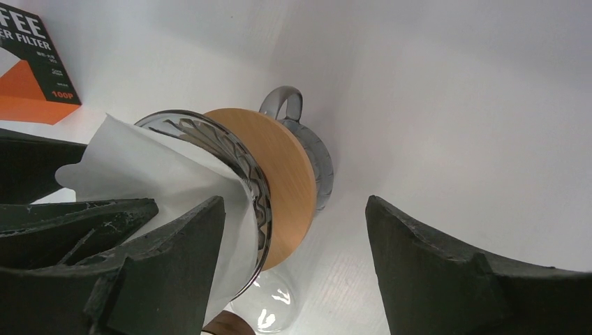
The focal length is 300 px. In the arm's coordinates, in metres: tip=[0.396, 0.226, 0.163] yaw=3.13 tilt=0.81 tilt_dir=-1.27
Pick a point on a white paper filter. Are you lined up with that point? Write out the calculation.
White paper filter: pixel (138, 163)
Spot straight below the gripper: (345, 165)
Error right in the picture ≈ -0.080 m
Error up in the picture ≈ 0.018 m
Picture right, in the arm's axes = (cos(yaw), sin(yaw)) = (cos(3.13), sin(3.13)) = (-1.000, 0.012)
Picture up, in the arm's axes = (-sin(yaw), cos(yaw)) = (-0.012, -1.000)
Move = error right × picture right + error up × picture up = -0.080 × (-1.000, 0.012) + 0.018 × (-0.012, -1.000) = (0.080, -0.019) m
Goal = tip + move = (0.396, 0.226) + (0.080, -0.019) = (0.476, 0.207) m
Distance to move = √(0.080² + (-0.019)²) = 0.082 m
Lined up (within 0.02 m)? 0.082 ≥ 0.02, so no
